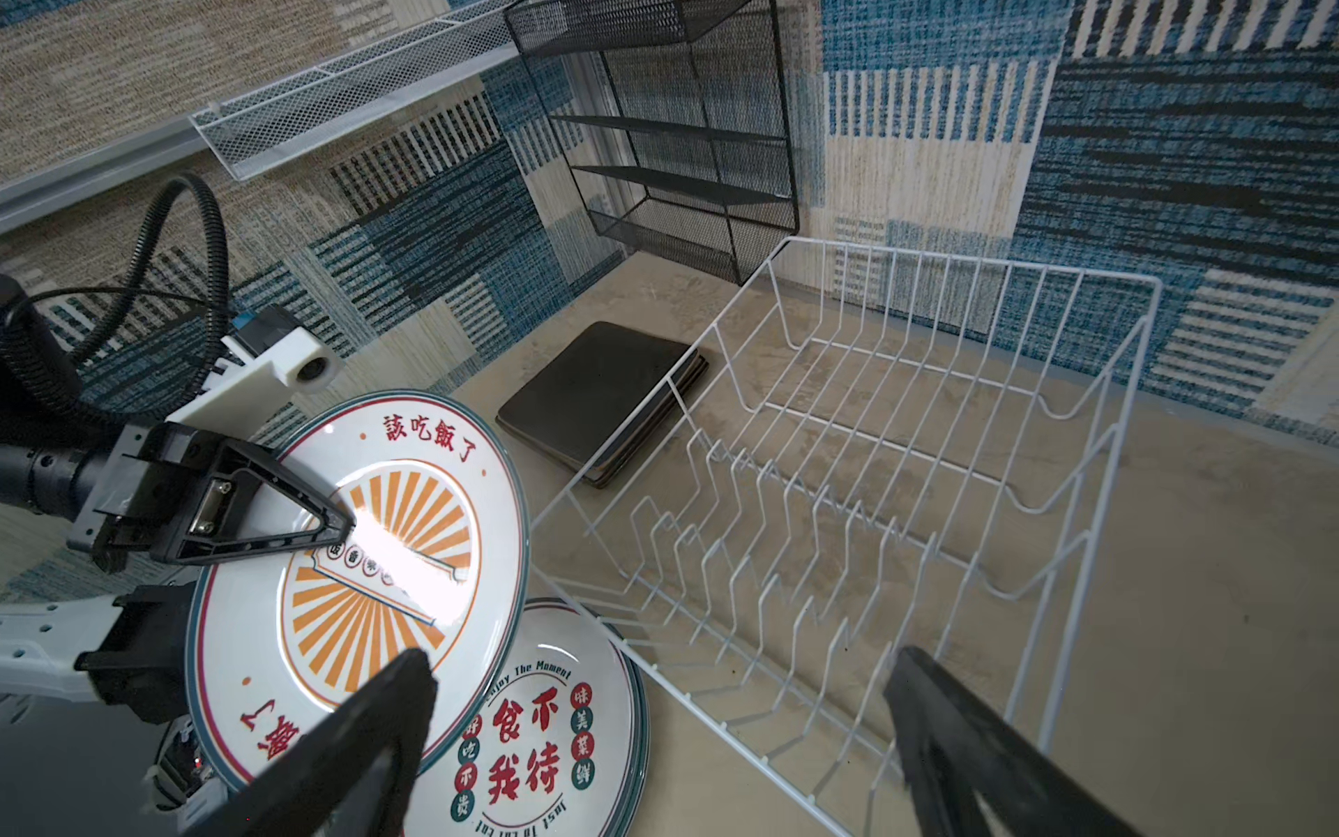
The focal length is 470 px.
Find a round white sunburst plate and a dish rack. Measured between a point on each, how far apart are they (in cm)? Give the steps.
Round white sunburst plate: at (300, 620), depth ≈ 26.5 cm
Dish rack: at (867, 498), depth ≈ 44.3 cm
Gap in the image plane ≈ 39.8 cm
Depth gap = 44.3 - 26.5 = 17.8 cm
Straight-line distance = sqrt(gap in the image plane^2 + depth gap^2) = sqrt(39.8^2 + 17.8^2) = 43.6 cm
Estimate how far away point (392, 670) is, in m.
0.084
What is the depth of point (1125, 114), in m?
0.368
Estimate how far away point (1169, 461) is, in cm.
39.4
